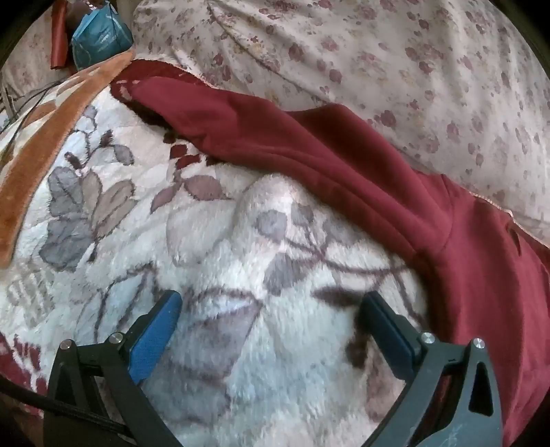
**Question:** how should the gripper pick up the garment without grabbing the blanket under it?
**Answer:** pinch a raised fold of the garment and lift slowly, checking that no blanket fluff is caught.

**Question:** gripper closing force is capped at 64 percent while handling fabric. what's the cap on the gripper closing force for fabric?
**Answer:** it's capped at 64 percent.

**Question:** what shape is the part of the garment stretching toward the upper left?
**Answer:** a long, curving strip

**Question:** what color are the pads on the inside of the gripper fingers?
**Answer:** they're blue.

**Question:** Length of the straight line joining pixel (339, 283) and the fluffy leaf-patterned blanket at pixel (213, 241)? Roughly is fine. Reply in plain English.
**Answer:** From pixel (339, 283) to the fluffy leaf-patterned blanket at pixel (213, 241) it is 3 inches.

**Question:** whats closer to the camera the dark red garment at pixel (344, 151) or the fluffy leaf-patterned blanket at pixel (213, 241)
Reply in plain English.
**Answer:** Between the dark red garment at pixel (344, 151) and the fluffy leaf-patterned blanket at pixel (213, 241), the one that comes first in depth is the fluffy leaf-patterned blanket.

